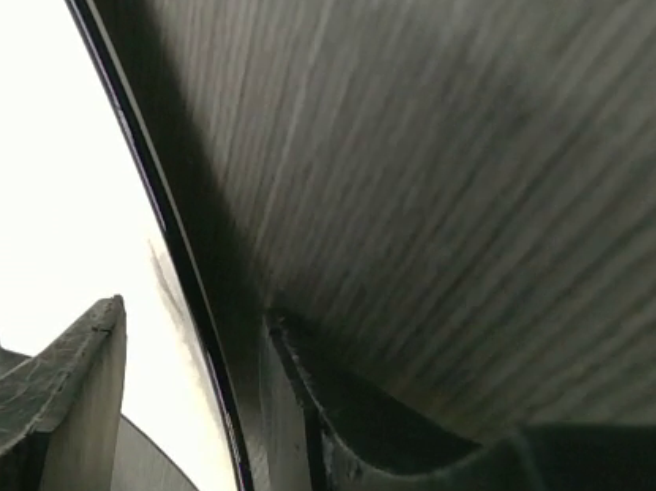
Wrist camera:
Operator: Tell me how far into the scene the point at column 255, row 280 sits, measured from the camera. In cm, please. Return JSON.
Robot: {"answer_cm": 15.1}
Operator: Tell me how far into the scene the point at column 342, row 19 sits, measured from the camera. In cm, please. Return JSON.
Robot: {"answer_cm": 9.8}
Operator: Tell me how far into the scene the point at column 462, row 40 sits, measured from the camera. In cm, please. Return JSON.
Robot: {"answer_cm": 8.6}
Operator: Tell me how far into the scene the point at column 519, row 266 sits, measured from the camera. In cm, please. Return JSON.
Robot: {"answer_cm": 9.6}
